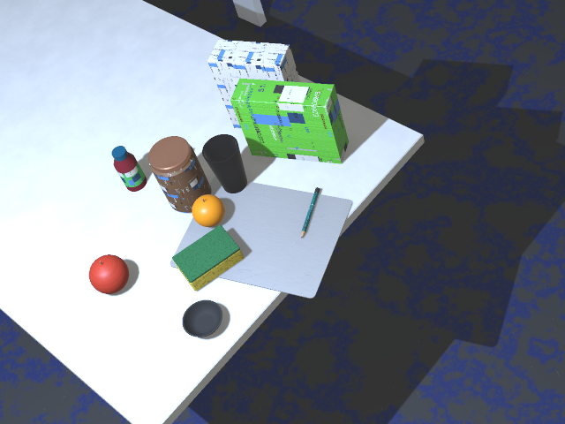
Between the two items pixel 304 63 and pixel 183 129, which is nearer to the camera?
pixel 183 129

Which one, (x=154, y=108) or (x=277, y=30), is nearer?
(x=154, y=108)

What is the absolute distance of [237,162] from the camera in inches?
67.86

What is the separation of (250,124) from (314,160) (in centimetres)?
14.9

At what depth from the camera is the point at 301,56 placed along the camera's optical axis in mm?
2943

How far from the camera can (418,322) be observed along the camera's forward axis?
227.3 cm

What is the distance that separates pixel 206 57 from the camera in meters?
2.054

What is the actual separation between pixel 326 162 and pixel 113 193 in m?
0.454

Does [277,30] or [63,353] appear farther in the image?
[277,30]

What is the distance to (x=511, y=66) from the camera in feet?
8.893

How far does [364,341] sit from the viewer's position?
89.61 inches

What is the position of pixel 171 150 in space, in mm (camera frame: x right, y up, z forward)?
(-211, 117, 1702)

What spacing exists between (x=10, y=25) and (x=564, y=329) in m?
1.590

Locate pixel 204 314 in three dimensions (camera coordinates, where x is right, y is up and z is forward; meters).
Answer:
(-0.143, -0.187, 1.638)

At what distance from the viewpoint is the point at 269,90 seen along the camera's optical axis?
170.4 centimetres

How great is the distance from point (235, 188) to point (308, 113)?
0.733 feet

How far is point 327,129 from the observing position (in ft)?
5.579
